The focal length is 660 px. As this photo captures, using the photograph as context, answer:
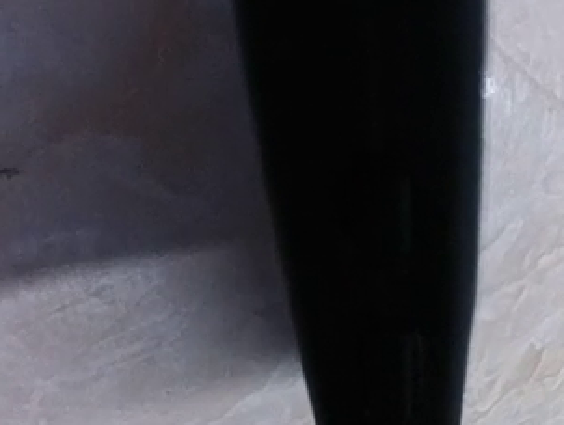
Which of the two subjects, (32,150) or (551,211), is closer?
(32,150)

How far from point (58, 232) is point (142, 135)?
0.021 meters

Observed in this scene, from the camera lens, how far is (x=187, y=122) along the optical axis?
0.103 metres

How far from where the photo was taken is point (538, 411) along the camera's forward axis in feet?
0.734

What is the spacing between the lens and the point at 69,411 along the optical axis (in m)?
0.125

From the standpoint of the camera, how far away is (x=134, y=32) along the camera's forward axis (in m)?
0.092

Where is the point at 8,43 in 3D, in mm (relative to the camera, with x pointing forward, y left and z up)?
(85, 39, 22)

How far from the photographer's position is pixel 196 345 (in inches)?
5.11

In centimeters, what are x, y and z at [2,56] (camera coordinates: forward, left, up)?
(8.5, 4.0, 2.1)

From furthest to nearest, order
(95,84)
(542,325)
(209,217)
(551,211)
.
(542,325) → (551,211) → (209,217) → (95,84)

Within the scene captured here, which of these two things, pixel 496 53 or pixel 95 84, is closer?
pixel 95 84

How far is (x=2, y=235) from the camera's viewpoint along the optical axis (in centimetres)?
10.0

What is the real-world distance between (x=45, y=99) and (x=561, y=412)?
22.5cm

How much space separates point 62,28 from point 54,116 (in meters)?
0.013

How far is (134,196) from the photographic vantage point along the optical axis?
0.106 meters

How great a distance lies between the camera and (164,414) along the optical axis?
0.449ft

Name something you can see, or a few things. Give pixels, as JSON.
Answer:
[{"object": "dark bar", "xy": [354, 64]}]

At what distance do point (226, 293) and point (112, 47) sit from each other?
2.12 inches
